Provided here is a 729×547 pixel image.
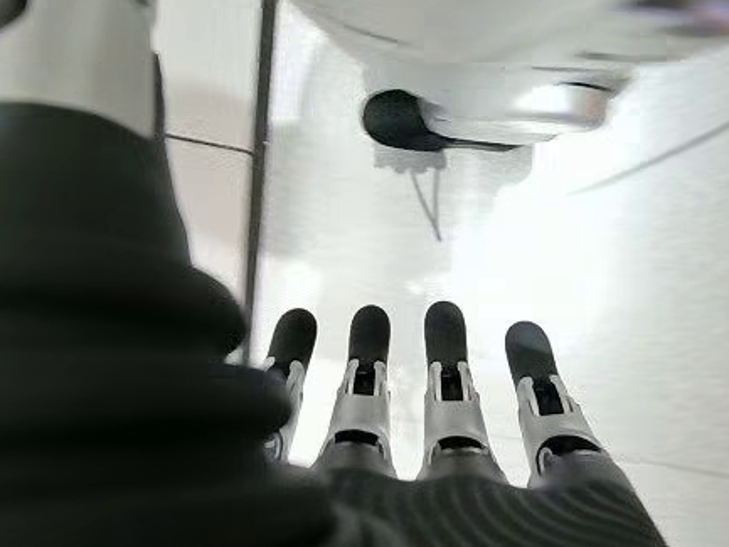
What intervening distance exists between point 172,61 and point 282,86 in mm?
222

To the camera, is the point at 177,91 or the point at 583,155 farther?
the point at 583,155

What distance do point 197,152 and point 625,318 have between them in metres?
0.46

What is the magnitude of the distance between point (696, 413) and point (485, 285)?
24.9 centimetres

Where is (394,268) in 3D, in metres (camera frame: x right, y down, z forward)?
(0.036, -0.005, 0.595)

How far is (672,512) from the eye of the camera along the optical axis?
0.57 metres

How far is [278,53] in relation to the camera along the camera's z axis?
23.56 inches

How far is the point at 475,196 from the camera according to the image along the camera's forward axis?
57.7 cm

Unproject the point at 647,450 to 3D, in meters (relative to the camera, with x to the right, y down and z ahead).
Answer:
(0.297, 0.183, 0.569)

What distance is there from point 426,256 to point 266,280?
18.6 cm

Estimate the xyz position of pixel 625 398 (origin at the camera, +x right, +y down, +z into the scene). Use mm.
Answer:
(277, 130, 569)

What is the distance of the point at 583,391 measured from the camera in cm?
57.3

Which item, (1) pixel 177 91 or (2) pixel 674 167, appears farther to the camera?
(2) pixel 674 167

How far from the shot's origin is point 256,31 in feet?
1.64

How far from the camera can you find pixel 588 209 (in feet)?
1.85

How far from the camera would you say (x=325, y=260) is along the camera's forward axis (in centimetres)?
60.7

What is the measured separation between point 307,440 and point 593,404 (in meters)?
0.32

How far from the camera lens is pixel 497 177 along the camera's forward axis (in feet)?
1.88

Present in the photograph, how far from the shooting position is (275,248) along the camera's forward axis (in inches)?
24.21

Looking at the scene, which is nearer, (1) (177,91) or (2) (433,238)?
(1) (177,91)

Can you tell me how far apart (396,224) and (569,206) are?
0.19 metres
